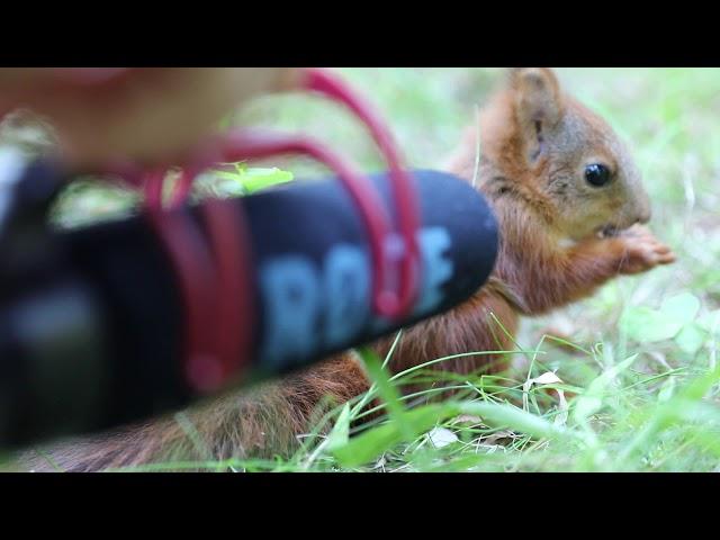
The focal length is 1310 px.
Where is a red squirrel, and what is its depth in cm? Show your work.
Location: (531, 275)
Opposite edges: (32, 468), (630, 158)
Span in pixels = sqrt((630 - 32)^2 + (468 - 158)^2) = 674 px
Actual span: about 24.9 cm
Depth = focal length * actual span / span in pixels = 1310 * 24.9 / 674 = 48.4 cm
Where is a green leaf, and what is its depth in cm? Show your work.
Location: (386, 437)
Opposite edges: (338, 460), (443, 407)
Span in pixels = sqrt((443 - 338)^2 + (460 - 407)^2) = 118 px
Actual span: about 3.1 cm
Depth = focal length * actual span / span in pixels = 1310 * 3.1 / 118 = 34.4 cm
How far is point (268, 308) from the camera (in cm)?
28.3
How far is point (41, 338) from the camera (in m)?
0.263
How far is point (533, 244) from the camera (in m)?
0.480
